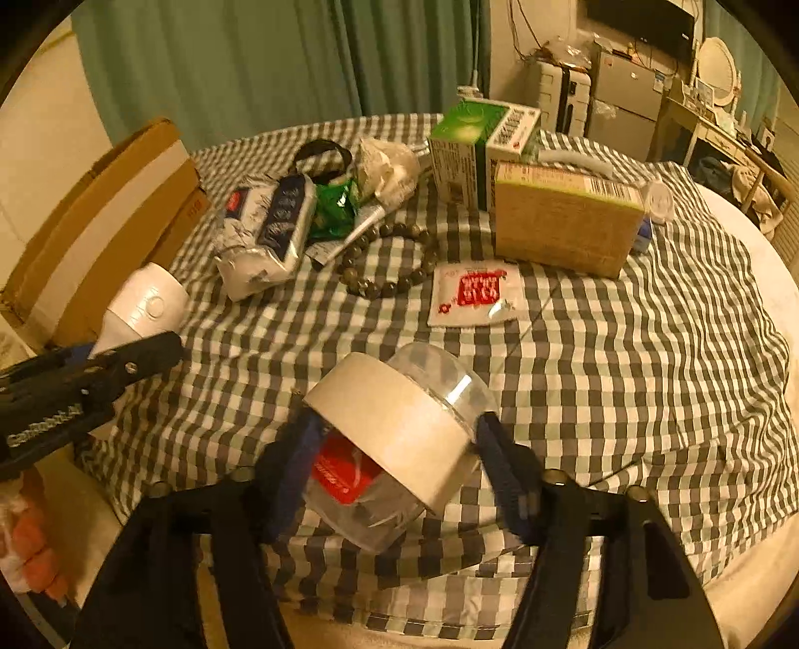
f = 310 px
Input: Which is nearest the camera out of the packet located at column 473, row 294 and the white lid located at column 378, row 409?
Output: the white lid
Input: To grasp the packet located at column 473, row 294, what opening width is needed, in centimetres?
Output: approx. 6.4 cm
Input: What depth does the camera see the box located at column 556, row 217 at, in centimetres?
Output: approx. 17.4 cm
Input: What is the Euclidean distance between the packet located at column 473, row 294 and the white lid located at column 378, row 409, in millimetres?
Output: approx. 133 mm
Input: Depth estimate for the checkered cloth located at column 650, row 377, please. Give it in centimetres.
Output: approx. 15.5 cm
